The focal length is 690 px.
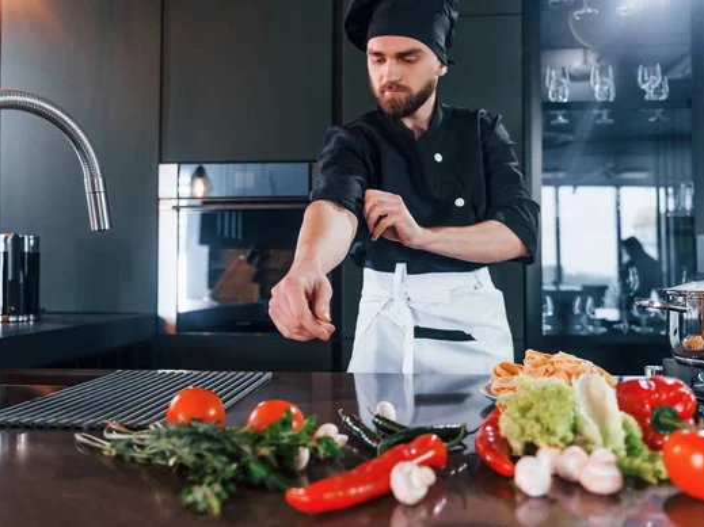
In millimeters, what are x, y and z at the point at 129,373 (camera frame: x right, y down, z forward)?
(-476, 235, 1460)

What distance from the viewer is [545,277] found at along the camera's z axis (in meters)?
2.52

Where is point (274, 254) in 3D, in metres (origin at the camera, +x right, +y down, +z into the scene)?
(-0.29, -0.04, 2.54)

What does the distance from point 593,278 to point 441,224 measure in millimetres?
831

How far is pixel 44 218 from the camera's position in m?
2.64

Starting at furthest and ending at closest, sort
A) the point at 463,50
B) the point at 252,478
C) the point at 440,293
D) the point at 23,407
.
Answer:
the point at 463,50 > the point at 440,293 > the point at 23,407 > the point at 252,478

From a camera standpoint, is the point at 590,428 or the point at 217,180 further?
the point at 217,180

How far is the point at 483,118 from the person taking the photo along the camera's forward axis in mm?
2070

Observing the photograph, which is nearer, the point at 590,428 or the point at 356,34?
the point at 590,428

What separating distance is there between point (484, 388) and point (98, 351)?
1.44 m

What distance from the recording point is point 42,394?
1398 mm

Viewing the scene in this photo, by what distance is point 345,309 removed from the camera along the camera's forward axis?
8.02 feet

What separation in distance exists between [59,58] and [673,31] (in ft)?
7.55

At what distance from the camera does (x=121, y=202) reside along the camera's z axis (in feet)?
8.51

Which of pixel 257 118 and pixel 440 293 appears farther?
pixel 257 118

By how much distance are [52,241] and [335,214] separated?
149 cm

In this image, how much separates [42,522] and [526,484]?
0.46 metres

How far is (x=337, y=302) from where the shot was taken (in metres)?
2.48

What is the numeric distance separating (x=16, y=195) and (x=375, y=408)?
2.10 meters

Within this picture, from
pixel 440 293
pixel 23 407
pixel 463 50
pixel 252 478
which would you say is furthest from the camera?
pixel 463 50

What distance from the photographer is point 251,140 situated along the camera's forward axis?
2540 millimetres

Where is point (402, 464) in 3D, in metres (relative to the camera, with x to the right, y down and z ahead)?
(0.05, 0.19, 0.66)

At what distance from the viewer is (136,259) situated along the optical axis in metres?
2.58
